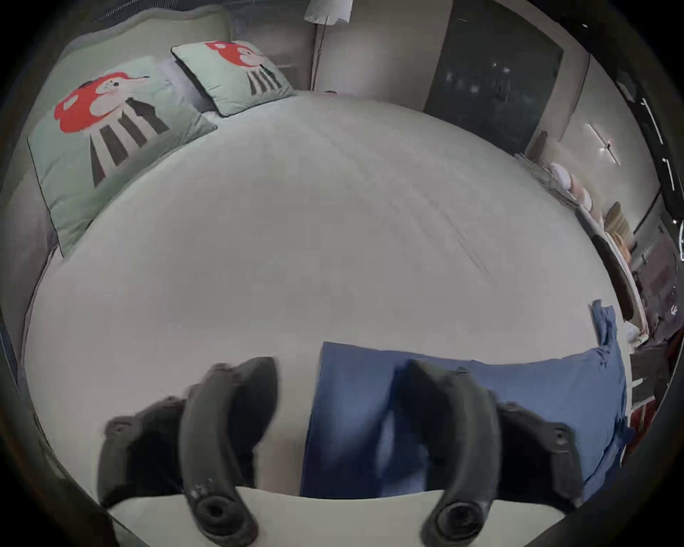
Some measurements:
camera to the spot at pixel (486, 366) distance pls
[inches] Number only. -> 5
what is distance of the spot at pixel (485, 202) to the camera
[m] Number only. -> 0.26
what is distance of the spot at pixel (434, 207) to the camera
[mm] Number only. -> 224
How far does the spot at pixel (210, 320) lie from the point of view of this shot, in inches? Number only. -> 5
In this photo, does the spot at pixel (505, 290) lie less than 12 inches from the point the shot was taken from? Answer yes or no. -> Yes.
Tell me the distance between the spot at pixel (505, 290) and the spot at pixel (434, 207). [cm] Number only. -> 13
